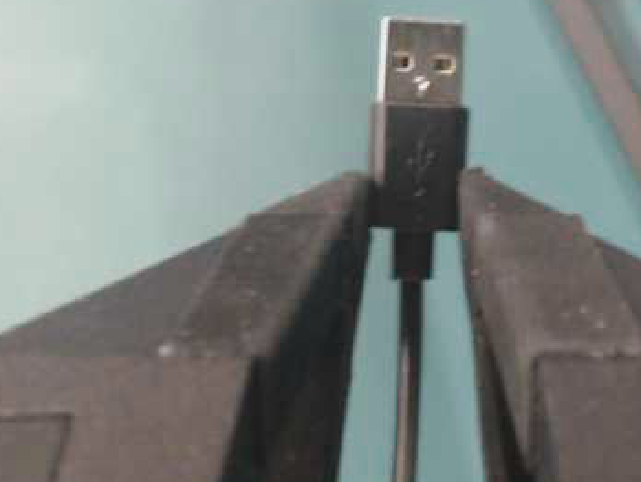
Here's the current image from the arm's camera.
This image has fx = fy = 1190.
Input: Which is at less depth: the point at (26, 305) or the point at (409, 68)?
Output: the point at (409, 68)
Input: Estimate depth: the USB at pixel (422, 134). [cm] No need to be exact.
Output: approx. 16 cm
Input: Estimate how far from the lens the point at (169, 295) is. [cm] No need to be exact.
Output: approx. 10 cm
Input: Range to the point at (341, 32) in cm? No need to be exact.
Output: approx. 29 cm
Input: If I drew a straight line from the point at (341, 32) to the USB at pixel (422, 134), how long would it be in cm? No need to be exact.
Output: approx. 13 cm
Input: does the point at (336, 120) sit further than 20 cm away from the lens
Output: yep
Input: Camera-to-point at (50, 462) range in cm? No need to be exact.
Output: approx. 7 cm
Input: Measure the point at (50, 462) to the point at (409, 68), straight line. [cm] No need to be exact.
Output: approx. 10 cm
